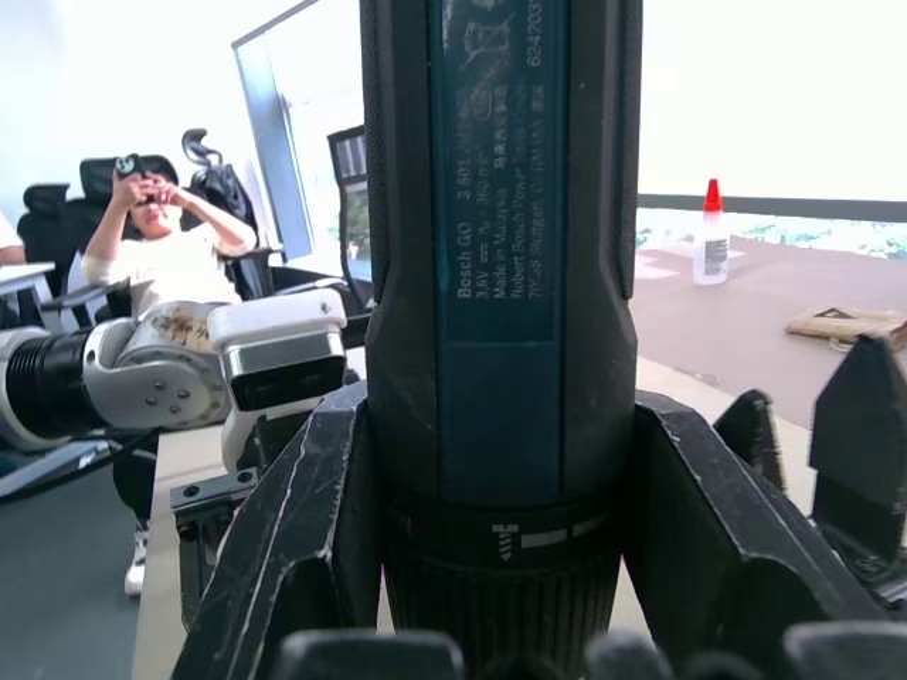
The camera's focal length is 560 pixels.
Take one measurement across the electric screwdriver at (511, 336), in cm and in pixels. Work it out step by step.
Real size ≈ 3.4 cm
Opposite edges: (367, 336), (634, 336)
Size in pixels = 634 − 367 = 267 px
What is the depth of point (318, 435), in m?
0.071
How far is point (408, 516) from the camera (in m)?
0.074
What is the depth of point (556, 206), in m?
0.063
